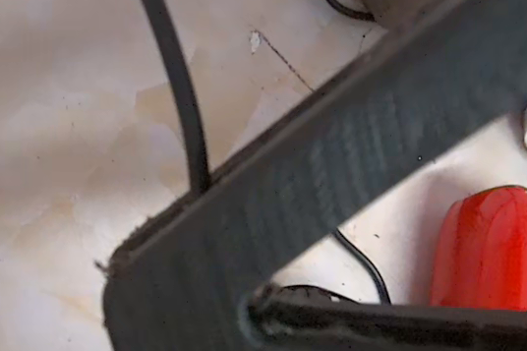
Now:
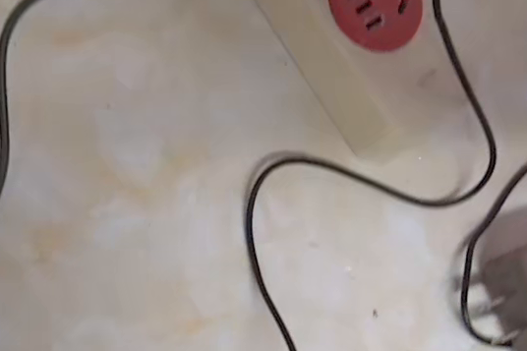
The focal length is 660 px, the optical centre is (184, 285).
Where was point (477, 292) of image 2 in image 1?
out of view
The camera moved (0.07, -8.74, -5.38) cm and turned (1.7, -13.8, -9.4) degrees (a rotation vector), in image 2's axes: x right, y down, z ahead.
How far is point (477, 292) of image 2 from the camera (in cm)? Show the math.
In image 1: out of view, so can't triangulate
Depth ≈ 26.6 cm
